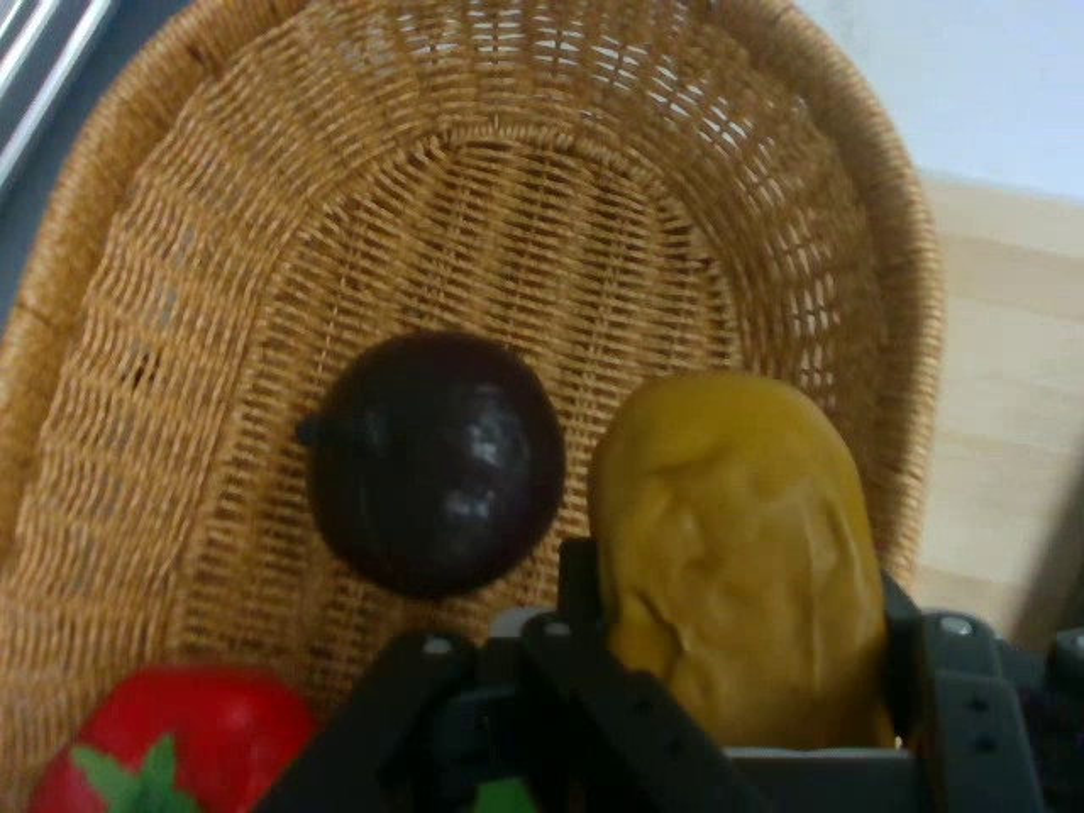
1. If a tool must reach the dark purple fruit at 434,439 from the side not facing the yellow fruit at 739,575, is that left or right, from the camera's view?
left
2. Is a leftward move in the image the correct choice for getting from the yellow fruit at 739,575 to the dark purple fruit at 434,439?
yes
3. If a radar at the camera scanned the scene, which of the yellow fruit at 739,575 or the dark purple fruit at 434,439 would give the shorter echo delay?
the yellow fruit
4. If the gripper traveled in a straight line from the camera to each object, which trip would be longer, the dark purple fruit at 434,439 or the yellow fruit at 739,575?
the dark purple fruit
